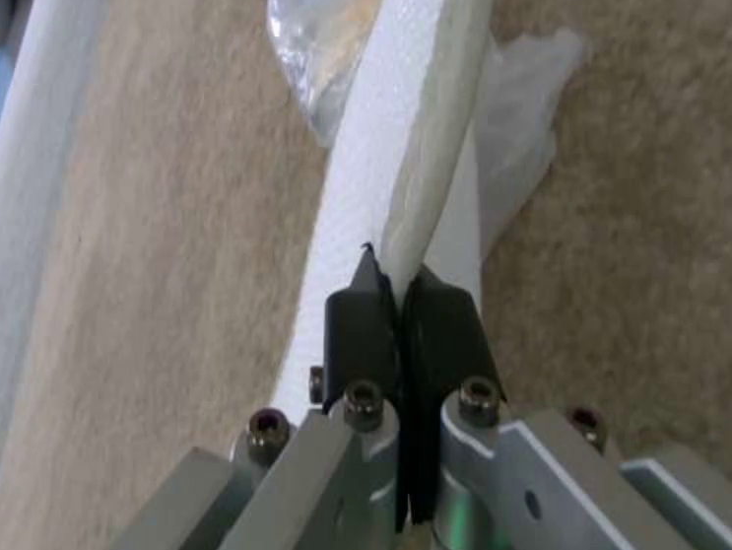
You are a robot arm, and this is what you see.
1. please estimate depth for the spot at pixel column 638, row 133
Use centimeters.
16 cm
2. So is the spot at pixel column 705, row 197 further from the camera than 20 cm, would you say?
nope
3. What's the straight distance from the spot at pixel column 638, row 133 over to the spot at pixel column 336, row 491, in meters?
0.14 m
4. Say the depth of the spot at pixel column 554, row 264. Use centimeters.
17 cm
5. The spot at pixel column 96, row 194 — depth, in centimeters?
58 cm
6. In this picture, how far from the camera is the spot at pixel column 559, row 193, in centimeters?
17 cm
